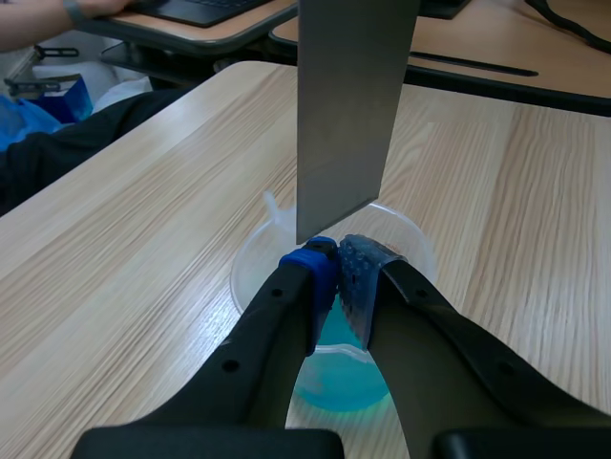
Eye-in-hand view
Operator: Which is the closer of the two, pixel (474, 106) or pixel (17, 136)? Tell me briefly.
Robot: Measured from the camera, the closer of pixel (474, 106) and pixel (17, 136) is pixel (474, 106).
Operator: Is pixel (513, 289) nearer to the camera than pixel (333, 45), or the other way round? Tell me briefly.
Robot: Between pixel (513, 289) and pixel (333, 45), the nearer to the camera turns out to be pixel (333, 45).
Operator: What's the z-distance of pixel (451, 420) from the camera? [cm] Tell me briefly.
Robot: Pixel (451, 420) appears at a camera distance of 7.4 centimeters.
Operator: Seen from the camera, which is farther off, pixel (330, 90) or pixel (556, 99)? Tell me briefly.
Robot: Of pixel (330, 90) and pixel (556, 99), the camera is farther from pixel (556, 99).
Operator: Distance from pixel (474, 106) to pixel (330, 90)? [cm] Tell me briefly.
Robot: In the real scene, pixel (330, 90) and pixel (474, 106) are separated by 40.8 centimeters, point to point.
